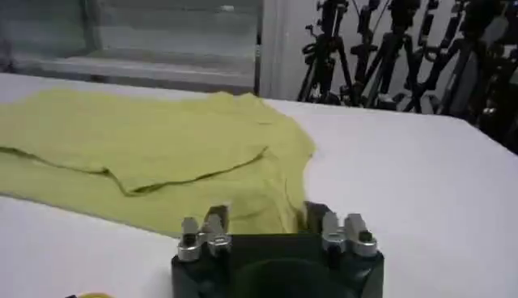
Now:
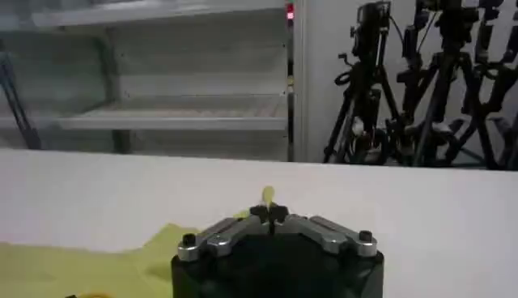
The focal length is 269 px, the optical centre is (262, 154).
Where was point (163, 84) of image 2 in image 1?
[144, 39]
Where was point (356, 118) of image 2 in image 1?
[314, 83]
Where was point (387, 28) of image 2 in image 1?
[343, 5]
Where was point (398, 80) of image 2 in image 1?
[352, 52]
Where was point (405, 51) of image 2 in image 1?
[360, 27]
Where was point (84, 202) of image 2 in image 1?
[90, 107]
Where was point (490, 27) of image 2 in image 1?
[432, 16]
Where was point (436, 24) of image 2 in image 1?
[389, 7]
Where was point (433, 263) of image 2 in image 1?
[316, 143]
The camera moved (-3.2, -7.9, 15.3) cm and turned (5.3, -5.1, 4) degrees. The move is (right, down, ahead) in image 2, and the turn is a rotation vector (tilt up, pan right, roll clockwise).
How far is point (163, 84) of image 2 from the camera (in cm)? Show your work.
Same point in image 1: (144, 39)
Lens distortion: small
Corrected for the turn = (144, 39) rotated by (-5.3, 5.1, -4) degrees = (168, 78)
Shift in y = 78 - 84 = -6 px, too small to triangulate
Estimated depth ≈ 128.0 cm
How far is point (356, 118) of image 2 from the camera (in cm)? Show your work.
Same point in image 1: (314, 83)
Lens distortion: small
Corrected for the turn = (314, 83) rotated by (-5.3, 5.1, -4) degrees = (334, 104)
Shift in x = 334 - 356 = -22 px
Pixels from centre = 334 - 262 = 72 px
Depth = (focal length * move right - pixels from centre * move ahead) / shift = (269 * (-3.2) - 72 * 15.3) / (-22) = (-860.8 - 1101.6) / (-22) = -1962.4 / (-22) = 89.2 cm
